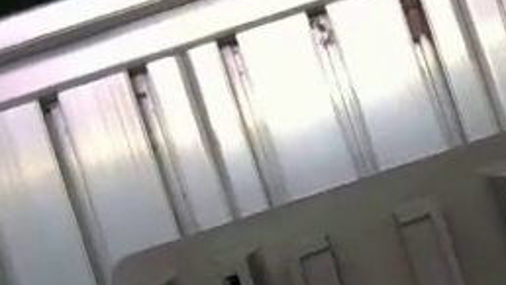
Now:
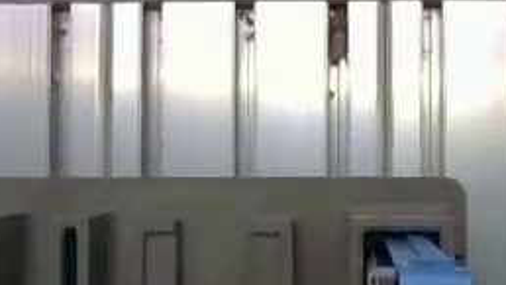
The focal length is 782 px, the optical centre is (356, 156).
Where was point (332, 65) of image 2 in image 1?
[416, 43]
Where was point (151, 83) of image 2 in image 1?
[249, 115]
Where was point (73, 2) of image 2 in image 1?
[148, 62]
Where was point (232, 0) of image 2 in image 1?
[302, 11]
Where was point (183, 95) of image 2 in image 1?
[284, 117]
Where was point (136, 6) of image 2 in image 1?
[211, 47]
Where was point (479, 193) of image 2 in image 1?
out of view
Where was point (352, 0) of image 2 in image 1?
out of view
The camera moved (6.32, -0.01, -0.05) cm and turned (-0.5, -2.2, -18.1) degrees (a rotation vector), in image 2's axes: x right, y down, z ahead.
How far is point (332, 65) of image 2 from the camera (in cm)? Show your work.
Same point in image 1: (416, 43)
Lens distortion: small
Corrected for the turn = (416, 43) rotated by (0.5, 2.2, 18.1) degrees = (479, 65)
Shift in x = 479 - 332 = 147 px
Pixels from centre = 479 - 356 = 123 px
Depth = (focal length × move right - pixels from centre × move ahead) / shift = (782 × 6.32 - 123 × (-0.05)) / 147 = (4942.24 - (-6.15)) / 147 = 4948.39 / 147 = 33.7 cm
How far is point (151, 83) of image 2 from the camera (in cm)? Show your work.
Same point in image 1: (249, 115)
Lens distortion: small
Corrected for the turn = (249, 115) rotated by (0.5, 2.2, 18.1) degrees = (298, 82)
Shift in x = 298 - 151 = 147 px
Pixels from centre = 298 - 356 = -58 px
Depth = (focal length × move right - pixels from centre × move ahead) / shift = (782 × 6.32 - (-58) × (-0.05)) / 147 = (4942.24 - 2.9) / 147 = 4939.34 / 147 = 33.6 cm
